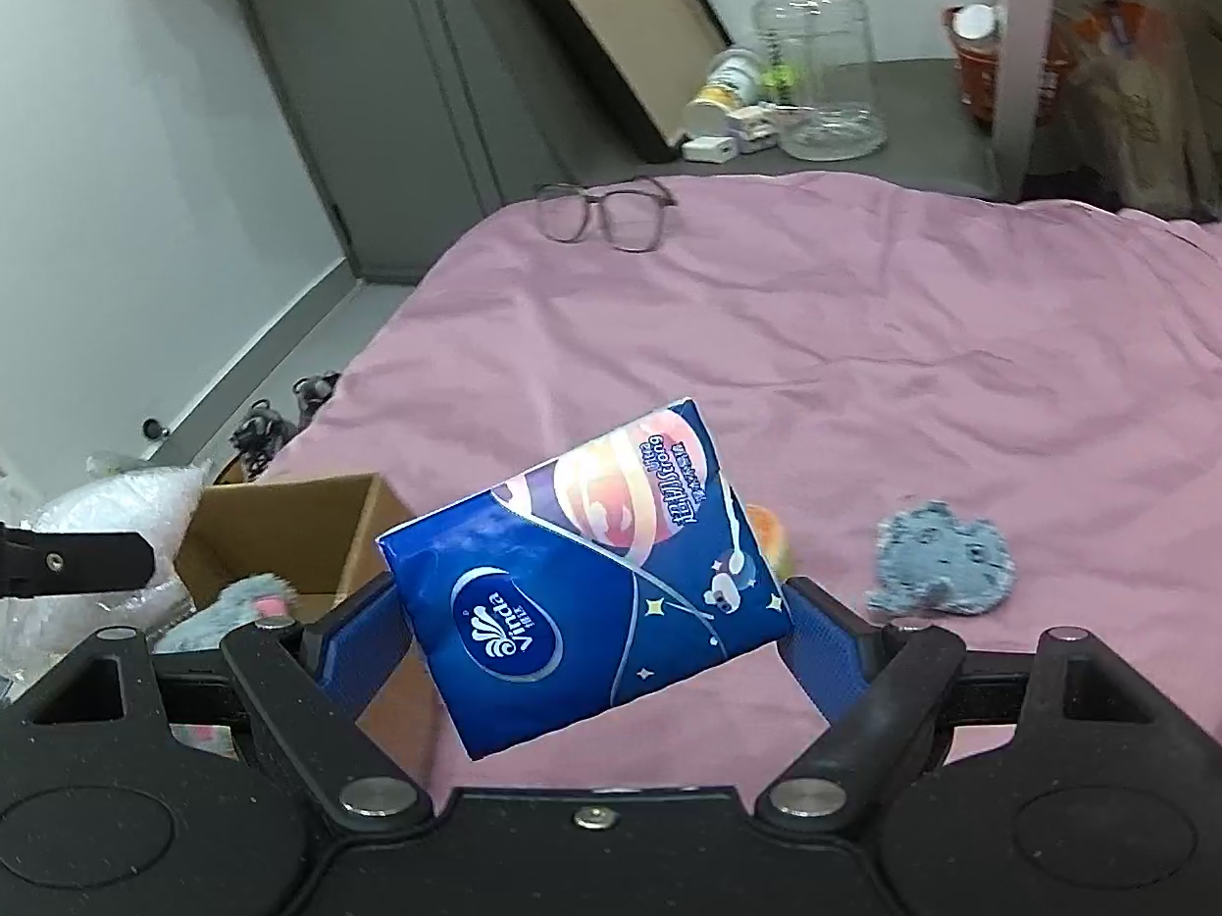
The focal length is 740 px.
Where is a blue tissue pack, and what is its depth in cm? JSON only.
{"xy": [574, 585], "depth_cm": 12.5}
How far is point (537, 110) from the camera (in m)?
0.74
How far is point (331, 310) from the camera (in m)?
1.68
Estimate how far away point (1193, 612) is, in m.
0.24
